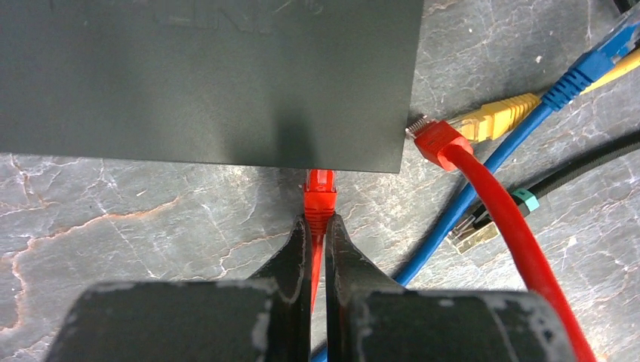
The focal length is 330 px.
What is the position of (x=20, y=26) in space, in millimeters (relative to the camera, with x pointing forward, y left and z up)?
(100, 94, 48)

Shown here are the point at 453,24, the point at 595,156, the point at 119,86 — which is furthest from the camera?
the point at 595,156

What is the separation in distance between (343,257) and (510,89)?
11.0cm

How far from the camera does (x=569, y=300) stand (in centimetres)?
18.1

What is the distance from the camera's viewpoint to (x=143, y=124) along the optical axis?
0.11 meters

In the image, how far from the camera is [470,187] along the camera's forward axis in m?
0.15

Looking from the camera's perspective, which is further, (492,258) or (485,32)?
(492,258)

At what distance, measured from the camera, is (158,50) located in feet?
0.32

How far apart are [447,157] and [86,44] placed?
12.0cm

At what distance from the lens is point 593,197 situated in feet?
0.53

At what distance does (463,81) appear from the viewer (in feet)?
0.46

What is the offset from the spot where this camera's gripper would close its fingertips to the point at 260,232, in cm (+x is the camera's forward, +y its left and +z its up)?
(0.3, 2.8, -0.5)

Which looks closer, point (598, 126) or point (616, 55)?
point (616, 55)

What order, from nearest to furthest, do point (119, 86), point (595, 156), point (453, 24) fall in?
point (119, 86)
point (453, 24)
point (595, 156)

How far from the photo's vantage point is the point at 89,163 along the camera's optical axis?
0.14m

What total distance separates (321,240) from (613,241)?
0.548 feet

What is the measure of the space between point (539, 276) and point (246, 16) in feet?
0.35

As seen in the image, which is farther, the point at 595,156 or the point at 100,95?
the point at 595,156

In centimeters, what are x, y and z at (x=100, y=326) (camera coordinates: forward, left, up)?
(3.1, 2.2, -1.4)

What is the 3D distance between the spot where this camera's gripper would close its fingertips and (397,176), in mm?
41

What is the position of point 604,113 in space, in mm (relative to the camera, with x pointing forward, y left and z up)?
(150, -129, 32)

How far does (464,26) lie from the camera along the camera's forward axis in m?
0.13

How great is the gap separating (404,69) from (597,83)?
0.09 meters

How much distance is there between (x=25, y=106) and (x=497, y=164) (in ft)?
0.57

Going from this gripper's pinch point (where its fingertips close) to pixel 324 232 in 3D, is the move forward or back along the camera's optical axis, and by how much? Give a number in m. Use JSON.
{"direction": "back", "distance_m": 0.031}

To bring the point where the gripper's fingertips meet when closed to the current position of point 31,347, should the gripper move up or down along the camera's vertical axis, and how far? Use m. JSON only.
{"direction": "down", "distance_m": 0.062}

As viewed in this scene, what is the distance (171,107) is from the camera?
0.10 metres
